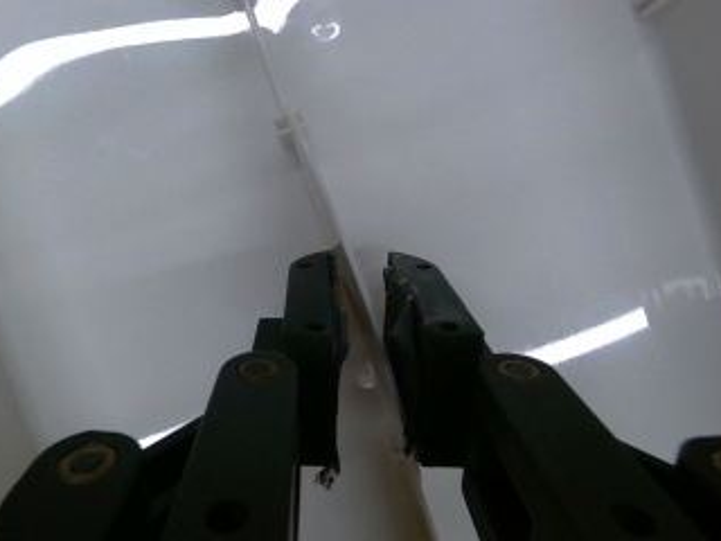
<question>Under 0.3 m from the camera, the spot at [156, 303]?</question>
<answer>Yes</answer>
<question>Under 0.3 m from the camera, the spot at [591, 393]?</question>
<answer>Yes</answer>
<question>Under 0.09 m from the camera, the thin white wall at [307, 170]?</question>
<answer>No</answer>
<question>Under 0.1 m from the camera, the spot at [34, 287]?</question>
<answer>No</answer>
